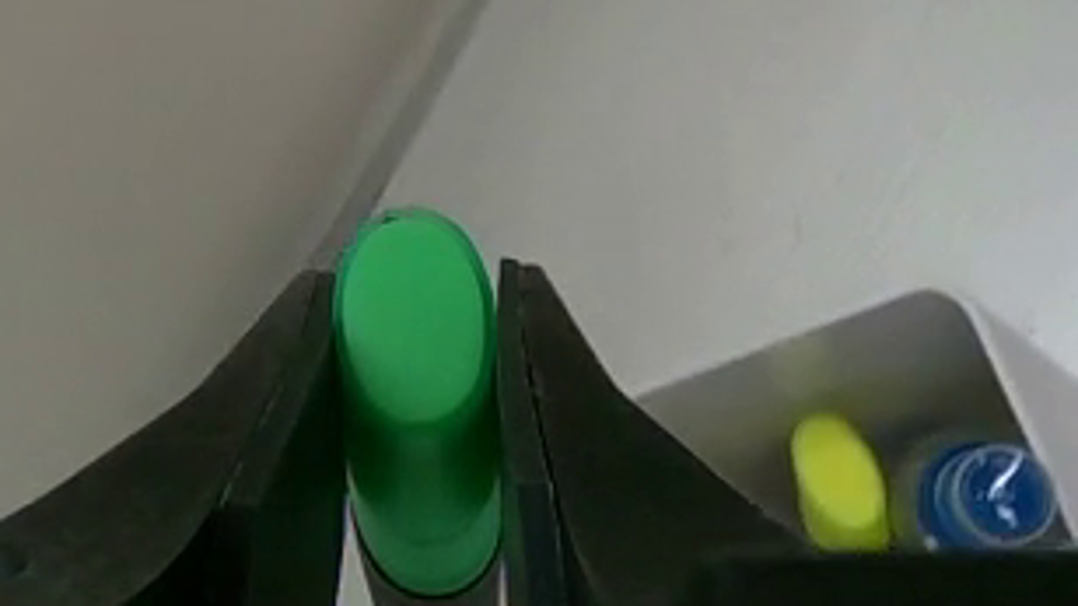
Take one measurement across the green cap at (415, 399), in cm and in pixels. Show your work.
Real size ≈ 4.0 cm
Opposite edges: (411, 211), (421, 593)
Size in the image = √((421 − 411)² + (593 − 211)²) = 382 px
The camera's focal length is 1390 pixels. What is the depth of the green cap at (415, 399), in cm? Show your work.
Depth = focal length × real size / size in the image = 1390 × 4.0 / 382 = 14.6 cm
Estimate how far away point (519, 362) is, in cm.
11.4
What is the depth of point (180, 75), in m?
0.476
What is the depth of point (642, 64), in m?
0.474
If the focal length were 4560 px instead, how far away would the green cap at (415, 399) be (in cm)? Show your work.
Depth = focal length × real size / size in the image = 4560 × 4.0 / 382 = 47.7 cm
